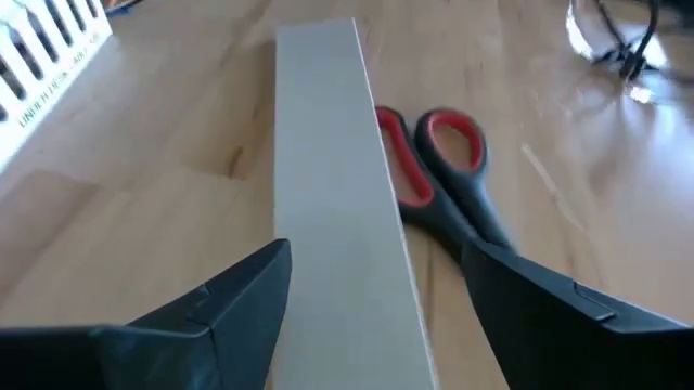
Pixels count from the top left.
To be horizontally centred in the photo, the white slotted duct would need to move right.
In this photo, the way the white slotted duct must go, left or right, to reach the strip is right.
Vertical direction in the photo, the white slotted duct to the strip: down.
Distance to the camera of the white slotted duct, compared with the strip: farther.
